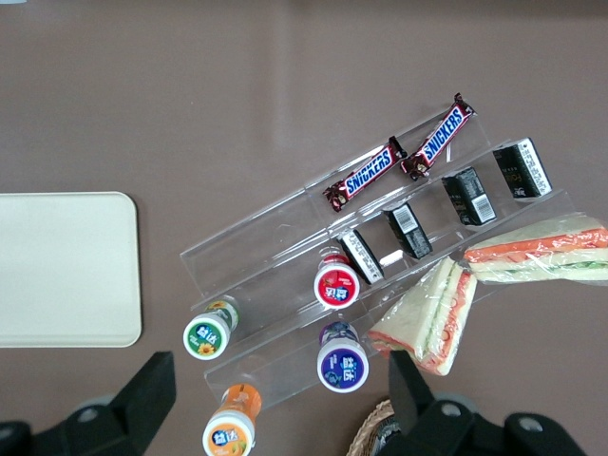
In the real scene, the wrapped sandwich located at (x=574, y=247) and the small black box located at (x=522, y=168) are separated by fifteen centimetres, point to point.
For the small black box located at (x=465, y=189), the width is five centimetres.
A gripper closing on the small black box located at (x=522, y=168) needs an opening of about five centimetres.
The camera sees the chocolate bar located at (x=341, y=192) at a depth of fifty-six centimetres.
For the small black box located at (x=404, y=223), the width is three centimetres.
